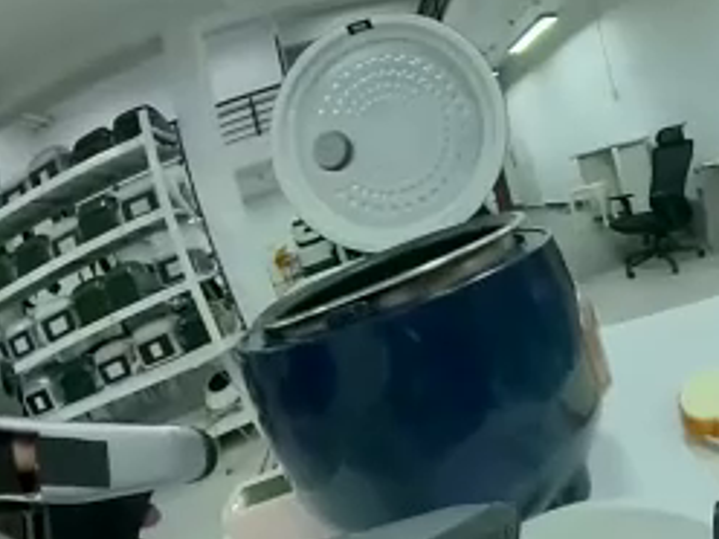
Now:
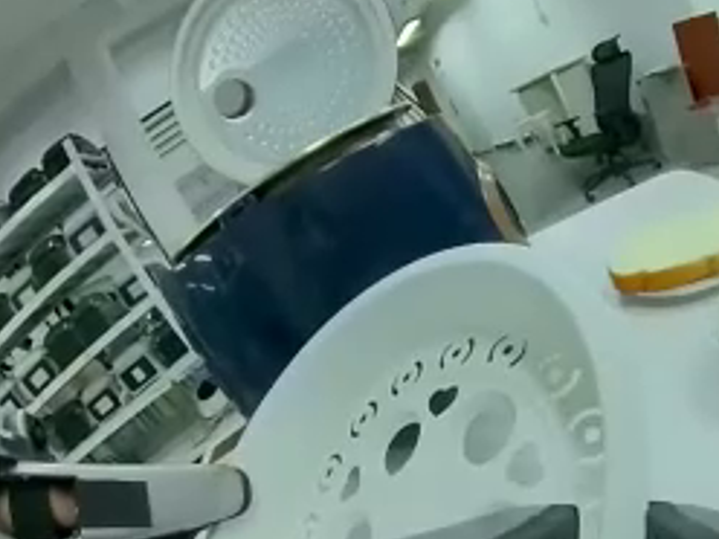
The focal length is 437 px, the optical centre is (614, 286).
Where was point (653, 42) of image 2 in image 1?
[717, 134]
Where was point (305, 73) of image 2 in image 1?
[408, 142]
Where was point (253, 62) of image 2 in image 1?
[358, 119]
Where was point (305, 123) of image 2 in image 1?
[401, 192]
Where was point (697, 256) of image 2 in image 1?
out of view
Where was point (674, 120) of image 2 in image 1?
out of view
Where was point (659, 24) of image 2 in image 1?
out of view
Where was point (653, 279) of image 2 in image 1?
out of view
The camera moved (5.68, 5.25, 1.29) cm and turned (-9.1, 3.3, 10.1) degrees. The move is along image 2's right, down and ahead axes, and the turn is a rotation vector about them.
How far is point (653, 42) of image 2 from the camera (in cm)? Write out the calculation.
Match in image 1: (717, 134)
Lens distortion: too large to triangulate
Depth by eye ≈ 328.2 cm
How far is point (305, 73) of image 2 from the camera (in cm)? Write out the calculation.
Match in image 1: (408, 142)
Lens distortion: too large to triangulate
Depth by eye ≈ 40.4 cm
